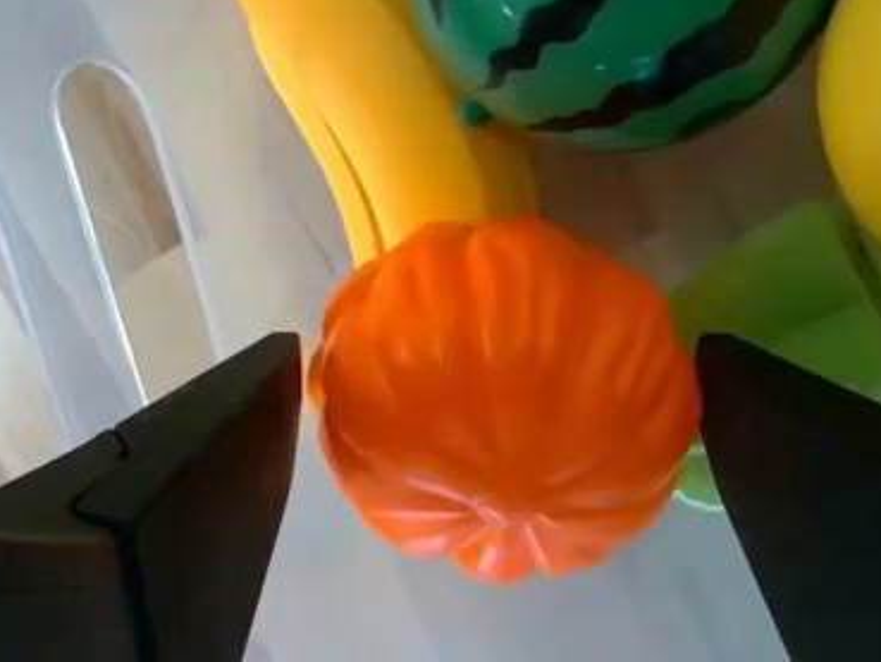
| end effector line-up move for the banana at 421,170 | left: 1.4 cm, then up: 2.4 cm |
| the banana at 421,170 depth value | 12.1 cm |
| the orange pumpkin at 500,385 distance from fingertips | 1.4 cm |
